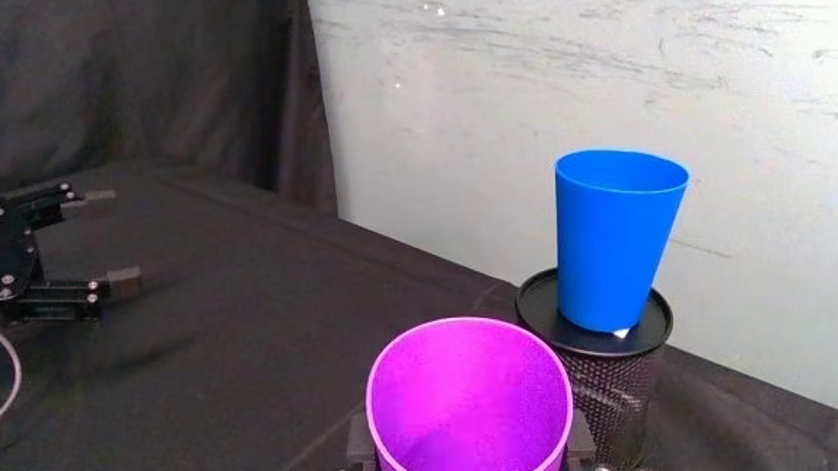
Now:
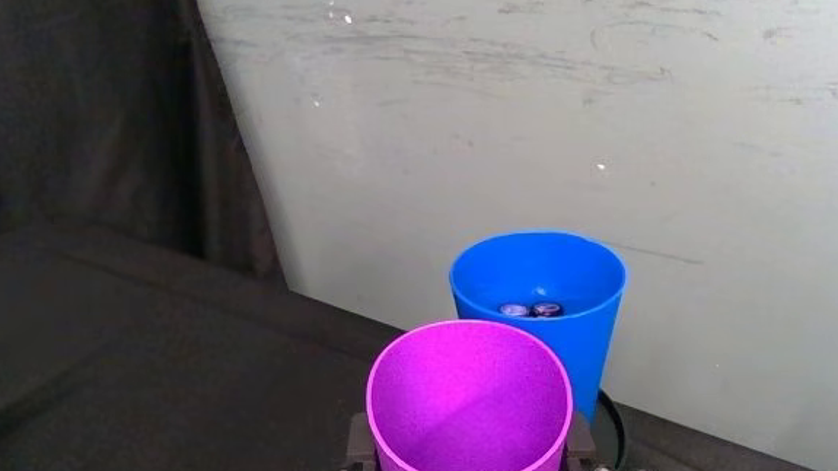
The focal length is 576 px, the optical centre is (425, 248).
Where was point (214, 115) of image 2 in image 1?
[303, 87]
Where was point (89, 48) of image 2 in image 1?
[211, 11]
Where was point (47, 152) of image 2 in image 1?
[162, 96]
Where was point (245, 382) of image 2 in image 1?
[334, 291]
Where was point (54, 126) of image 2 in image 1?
[172, 74]
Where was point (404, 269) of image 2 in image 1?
[454, 246]
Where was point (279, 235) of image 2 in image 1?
[339, 207]
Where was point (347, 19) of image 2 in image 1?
[440, 12]
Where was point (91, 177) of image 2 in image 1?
[193, 124]
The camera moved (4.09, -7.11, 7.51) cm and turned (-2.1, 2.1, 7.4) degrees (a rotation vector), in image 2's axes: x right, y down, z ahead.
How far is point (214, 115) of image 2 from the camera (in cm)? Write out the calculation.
Match in image 1: (303, 87)
Lens distortion: small
Without the rotation = (303, 87) rotated by (2.1, -2.1, -7.4) degrees = (258, 81)
Parallax in x = 258 - 214 = 44 px
Pixels from centre = 258 - 425 = -167 px
Depth = (focal length * move right - pixels from centre * move ahead) / parallax = (576 * 4.09 - (-167) * 7.51) / 44 = (2355.84 - (-1254.17)) / 44 = 3610.01 / 44 = 82.0 cm
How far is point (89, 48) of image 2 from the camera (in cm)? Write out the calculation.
Match in image 1: (211, 11)
Lens distortion: small
Without the rotation = (211, 11) rotated by (2.1, -2.1, -7.4) degrees = (152, 14)
Parallax in x = 152 - 89 = 63 px
Pixels from centre = 152 - 425 = -273 px
Depth = (focal length * move right - pixels from centre * move ahead) / parallax = (576 * 4.09 - (-273) * 7.51) / 63 = (2355.84 - (-2050.23)) / 63 = 4406.07 / 63 = 69.9 cm
